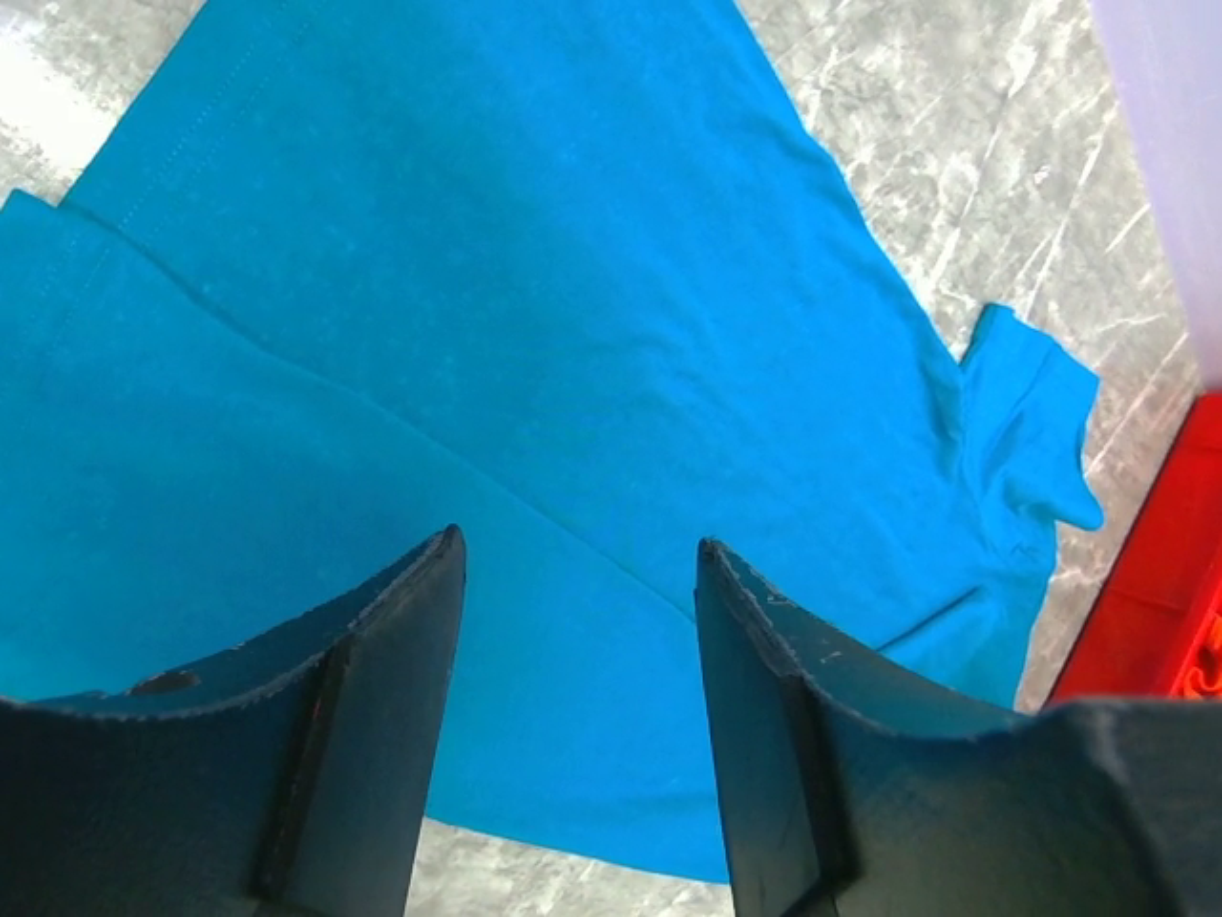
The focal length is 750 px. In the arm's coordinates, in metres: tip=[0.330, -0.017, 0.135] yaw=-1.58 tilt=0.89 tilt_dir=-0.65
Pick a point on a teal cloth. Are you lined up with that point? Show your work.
Teal cloth: at (527, 276)
Where the gripper would land, going straight down: (373, 451)
Offset right in the image ≈ 0.057 m
Offset up in the image ≈ 0.058 m
Image right, in the arm's axes = (cos(yaw), sin(yaw)) = (cos(-1.58), sin(-1.58)) = (-0.009, -1.000)
Image up, in the arm's axes = (-sin(yaw), cos(yaw)) = (1.000, -0.009)
Move = offset right × image right + offset up × image up = 0.057 × (-0.009, -1.000) + 0.058 × (1.000, -0.009) = (0.057, -0.058) m
Goal = tip + move = (0.330, -0.017) + (0.057, -0.058) = (0.387, -0.075) m
Length of the move = √(0.057² + (-0.058)²) = 0.081 m
Lined up (within 0.02 m)? 0.081 ≥ 0.02, so no
